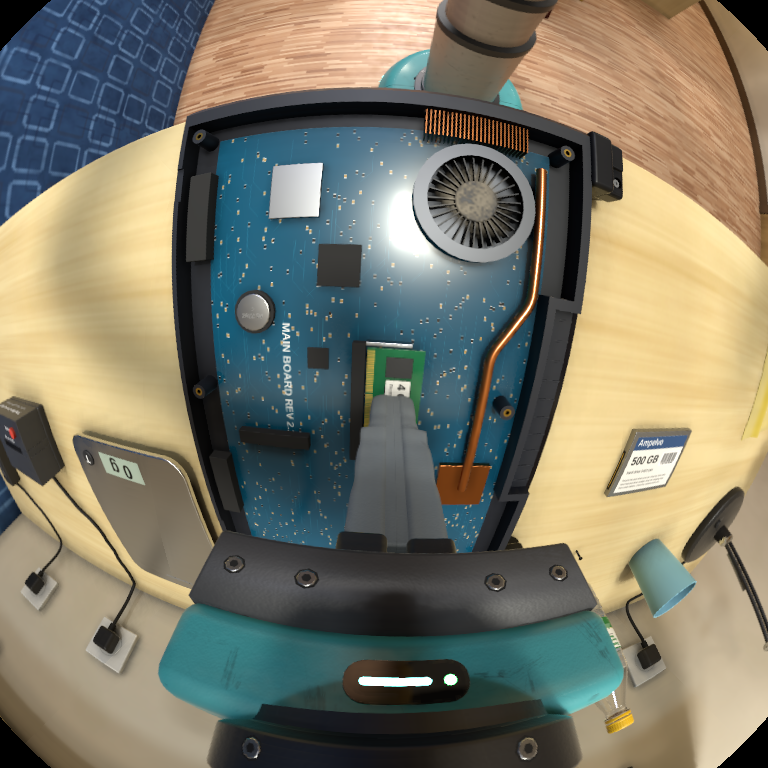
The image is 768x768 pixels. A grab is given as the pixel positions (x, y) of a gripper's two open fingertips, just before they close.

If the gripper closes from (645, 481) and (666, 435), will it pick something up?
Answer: No

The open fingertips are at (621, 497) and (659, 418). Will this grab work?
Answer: Yes

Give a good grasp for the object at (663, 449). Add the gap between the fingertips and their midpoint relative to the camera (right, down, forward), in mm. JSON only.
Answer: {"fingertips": [[632, 496], [668, 418]], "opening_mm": 90, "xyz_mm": [258, 73, 210]}

